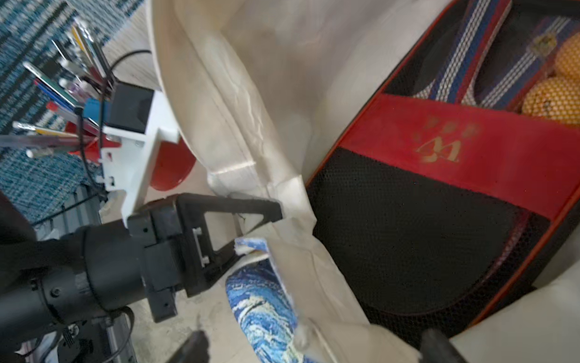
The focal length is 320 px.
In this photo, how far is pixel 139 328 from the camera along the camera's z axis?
0.379 meters

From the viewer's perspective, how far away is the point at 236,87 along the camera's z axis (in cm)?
20.0

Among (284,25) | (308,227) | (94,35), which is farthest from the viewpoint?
(94,35)

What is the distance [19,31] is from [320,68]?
0.386m

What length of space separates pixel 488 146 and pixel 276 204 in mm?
158

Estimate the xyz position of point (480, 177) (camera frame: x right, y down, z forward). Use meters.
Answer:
(0.130, -0.002, 0.206)

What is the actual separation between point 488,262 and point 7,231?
10.93 inches

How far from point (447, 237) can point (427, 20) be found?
177 millimetres

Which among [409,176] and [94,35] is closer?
[409,176]

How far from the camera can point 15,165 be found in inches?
19.42

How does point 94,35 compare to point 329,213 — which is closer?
point 329,213

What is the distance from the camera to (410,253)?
217 millimetres

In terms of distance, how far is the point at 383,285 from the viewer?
0.221 meters

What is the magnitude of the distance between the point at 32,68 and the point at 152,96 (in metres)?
0.250

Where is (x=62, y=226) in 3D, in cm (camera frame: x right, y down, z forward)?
(-34.7, 6.4, 52.3)

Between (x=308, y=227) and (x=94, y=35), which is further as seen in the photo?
(x=94, y=35)

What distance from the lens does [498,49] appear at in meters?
0.234

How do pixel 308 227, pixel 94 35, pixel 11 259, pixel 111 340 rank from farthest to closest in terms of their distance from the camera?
1. pixel 111 340
2. pixel 94 35
3. pixel 308 227
4. pixel 11 259

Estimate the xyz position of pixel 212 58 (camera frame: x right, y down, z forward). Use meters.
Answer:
(-0.045, -0.067, 0.189)

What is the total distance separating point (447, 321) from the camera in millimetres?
192

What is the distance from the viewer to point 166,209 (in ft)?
0.658

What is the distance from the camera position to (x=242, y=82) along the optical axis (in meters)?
0.199

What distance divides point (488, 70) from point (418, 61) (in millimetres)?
55
